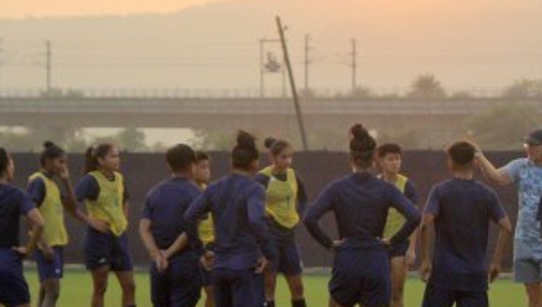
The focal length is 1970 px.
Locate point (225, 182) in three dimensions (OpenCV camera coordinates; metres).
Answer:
(-0.38, 0.24, 16.36)

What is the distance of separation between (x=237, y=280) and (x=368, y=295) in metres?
1.08

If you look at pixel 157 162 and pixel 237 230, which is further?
pixel 157 162

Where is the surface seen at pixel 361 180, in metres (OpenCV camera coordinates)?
(0.75, 0.22, 16.23)

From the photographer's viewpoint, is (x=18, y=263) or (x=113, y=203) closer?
(x=18, y=263)

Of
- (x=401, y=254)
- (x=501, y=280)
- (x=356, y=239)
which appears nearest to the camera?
(x=356, y=239)

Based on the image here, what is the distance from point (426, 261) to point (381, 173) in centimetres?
432

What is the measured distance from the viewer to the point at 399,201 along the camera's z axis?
1620cm

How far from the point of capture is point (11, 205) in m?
17.0

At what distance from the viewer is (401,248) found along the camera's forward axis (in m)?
20.3

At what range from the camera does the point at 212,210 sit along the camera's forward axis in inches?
646

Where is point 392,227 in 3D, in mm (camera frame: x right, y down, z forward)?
(1312, 798, 21303)

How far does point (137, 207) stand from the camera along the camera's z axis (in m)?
43.5

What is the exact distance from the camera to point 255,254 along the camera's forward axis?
641 inches

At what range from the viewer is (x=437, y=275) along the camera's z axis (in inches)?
641

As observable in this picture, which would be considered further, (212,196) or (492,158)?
(492,158)

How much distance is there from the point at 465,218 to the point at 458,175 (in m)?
0.41

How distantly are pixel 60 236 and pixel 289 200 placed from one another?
2.59 metres

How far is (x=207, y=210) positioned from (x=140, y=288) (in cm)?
1937

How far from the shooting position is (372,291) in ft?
53.0

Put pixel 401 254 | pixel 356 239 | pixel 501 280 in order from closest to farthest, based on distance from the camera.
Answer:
pixel 356 239
pixel 401 254
pixel 501 280

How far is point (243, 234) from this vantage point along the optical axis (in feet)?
53.4

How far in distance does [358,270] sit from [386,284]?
0.90 ft
